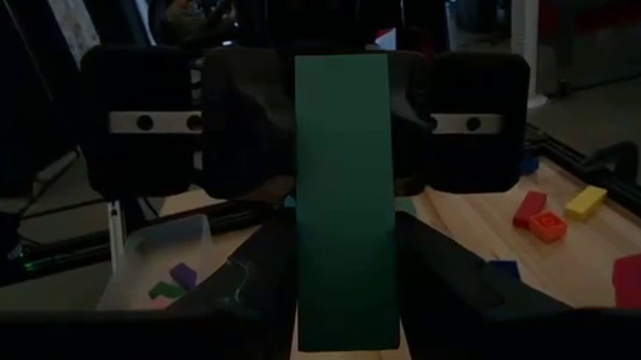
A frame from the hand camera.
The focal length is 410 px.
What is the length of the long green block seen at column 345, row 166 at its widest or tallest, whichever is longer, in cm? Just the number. 7.0
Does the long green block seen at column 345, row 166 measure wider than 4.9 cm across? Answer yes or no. no
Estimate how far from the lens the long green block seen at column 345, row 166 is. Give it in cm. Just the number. 9.7
